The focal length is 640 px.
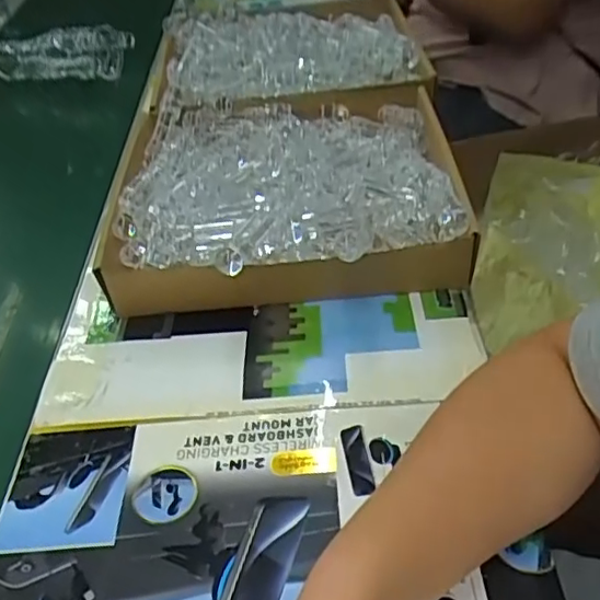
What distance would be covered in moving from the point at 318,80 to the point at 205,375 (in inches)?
15.67

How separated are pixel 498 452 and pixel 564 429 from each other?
0.129 ft

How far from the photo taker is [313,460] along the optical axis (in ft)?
1.394

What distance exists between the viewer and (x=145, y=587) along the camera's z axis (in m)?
0.372

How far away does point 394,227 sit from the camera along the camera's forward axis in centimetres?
51.7

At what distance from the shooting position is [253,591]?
1.195ft

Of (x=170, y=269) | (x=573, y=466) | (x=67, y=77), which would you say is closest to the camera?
(x=573, y=466)

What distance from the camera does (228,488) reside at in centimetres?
41.5

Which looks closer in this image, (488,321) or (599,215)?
(488,321)

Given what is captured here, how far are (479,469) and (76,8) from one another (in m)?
1.070

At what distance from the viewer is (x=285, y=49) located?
0.761 metres

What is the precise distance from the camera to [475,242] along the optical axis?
50.2 centimetres

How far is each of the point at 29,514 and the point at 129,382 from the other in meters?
0.113

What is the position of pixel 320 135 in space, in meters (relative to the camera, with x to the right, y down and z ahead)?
(0.021, -0.168, 0.650)

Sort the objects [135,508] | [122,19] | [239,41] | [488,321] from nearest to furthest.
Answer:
[135,508]
[488,321]
[239,41]
[122,19]

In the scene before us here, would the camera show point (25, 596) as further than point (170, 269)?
No

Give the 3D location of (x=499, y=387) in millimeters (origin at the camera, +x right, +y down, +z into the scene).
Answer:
(114, 50, 364)

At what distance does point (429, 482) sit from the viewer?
334mm

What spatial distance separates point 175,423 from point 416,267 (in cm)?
22.2

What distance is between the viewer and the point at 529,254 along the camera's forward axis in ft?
2.500

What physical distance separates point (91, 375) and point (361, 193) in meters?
0.256

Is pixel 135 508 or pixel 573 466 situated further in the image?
pixel 135 508

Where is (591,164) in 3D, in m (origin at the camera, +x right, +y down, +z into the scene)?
(0.391, -0.181, 0.854)
